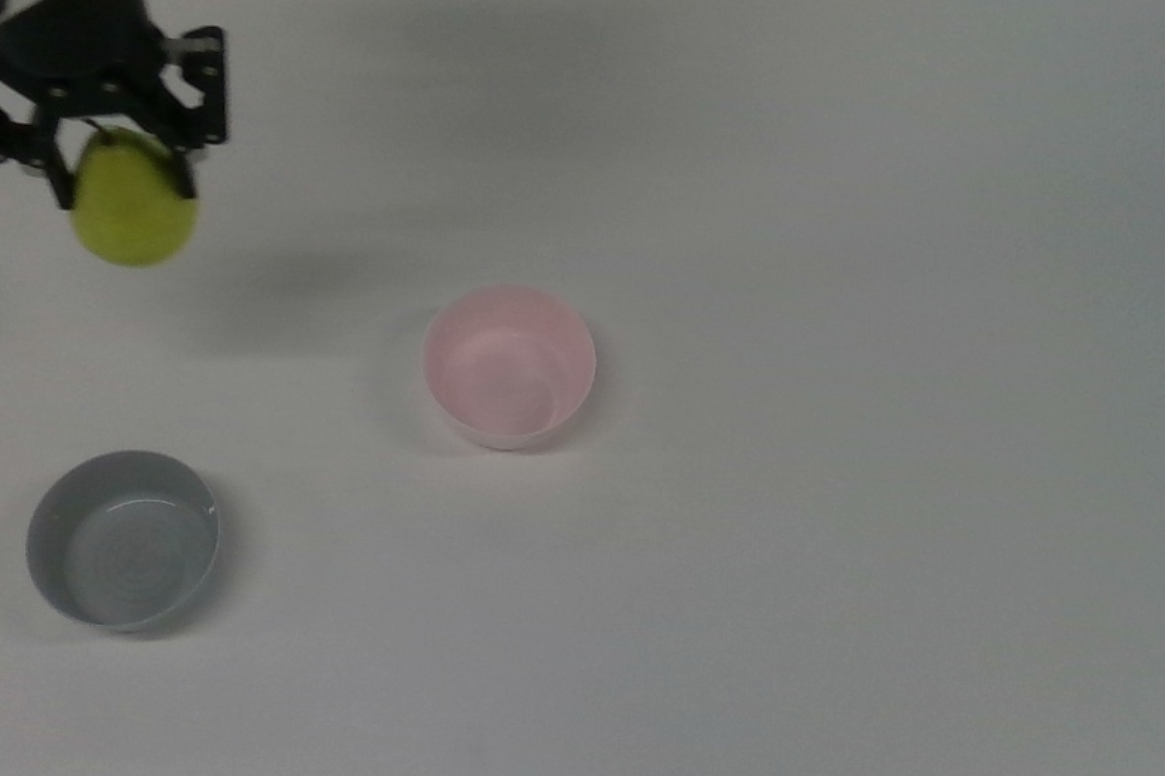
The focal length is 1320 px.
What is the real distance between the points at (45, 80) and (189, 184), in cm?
10.7
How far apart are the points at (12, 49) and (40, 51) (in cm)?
1.5
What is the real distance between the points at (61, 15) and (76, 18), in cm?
0.7
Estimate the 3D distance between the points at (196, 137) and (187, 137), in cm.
0.5
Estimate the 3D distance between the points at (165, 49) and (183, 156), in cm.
7.5
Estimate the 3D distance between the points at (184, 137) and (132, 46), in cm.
7.7
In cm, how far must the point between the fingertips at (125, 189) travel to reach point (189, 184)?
3.8
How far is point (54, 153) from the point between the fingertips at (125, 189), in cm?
4.6
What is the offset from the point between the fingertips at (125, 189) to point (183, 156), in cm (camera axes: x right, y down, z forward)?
3.9, -1.3, -2.5
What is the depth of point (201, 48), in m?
0.668
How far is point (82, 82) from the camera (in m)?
0.661
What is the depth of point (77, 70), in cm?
62.2
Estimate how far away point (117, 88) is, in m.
0.658
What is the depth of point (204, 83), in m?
0.674
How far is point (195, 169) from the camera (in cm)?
73.6
